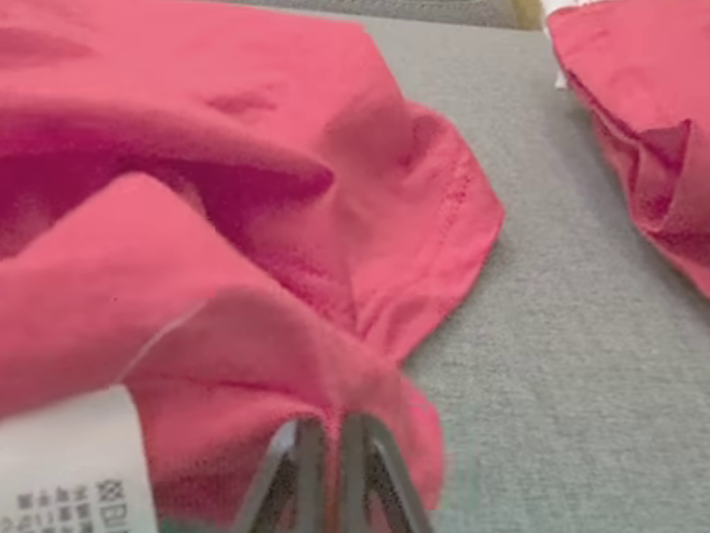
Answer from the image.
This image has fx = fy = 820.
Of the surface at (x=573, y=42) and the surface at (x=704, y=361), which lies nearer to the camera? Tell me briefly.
The surface at (x=704, y=361) is closer to the camera.
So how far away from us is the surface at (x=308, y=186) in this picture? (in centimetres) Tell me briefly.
Somewhere near 17.6 centimetres.
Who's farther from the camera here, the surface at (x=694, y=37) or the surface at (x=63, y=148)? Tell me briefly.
The surface at (x=694, y=37) is further away.
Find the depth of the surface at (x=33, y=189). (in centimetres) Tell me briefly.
Maybe 16.1 centimetres.
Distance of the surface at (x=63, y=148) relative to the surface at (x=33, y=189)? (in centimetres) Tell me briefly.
It comes to 1.1 centimetres.
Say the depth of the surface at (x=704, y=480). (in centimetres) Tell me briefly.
That's 16.5 centimetres.
